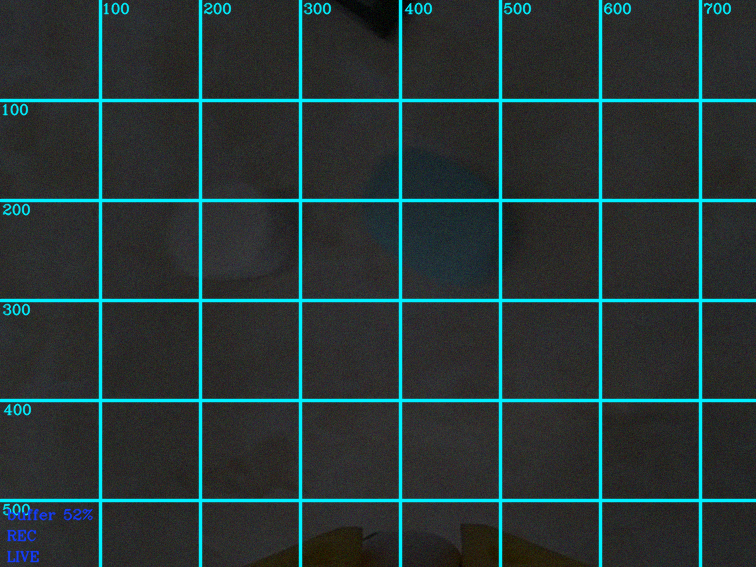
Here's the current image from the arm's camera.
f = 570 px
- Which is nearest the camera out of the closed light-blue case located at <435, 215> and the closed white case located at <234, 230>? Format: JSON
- {"estimate": "closed light-blue case"}
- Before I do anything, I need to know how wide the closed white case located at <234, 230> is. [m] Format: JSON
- {"estimate_m": 0.041}
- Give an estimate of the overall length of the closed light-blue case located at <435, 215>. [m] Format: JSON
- {"estimate_m": 0.060}
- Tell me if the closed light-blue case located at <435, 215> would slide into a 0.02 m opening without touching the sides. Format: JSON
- {"estimate": false}
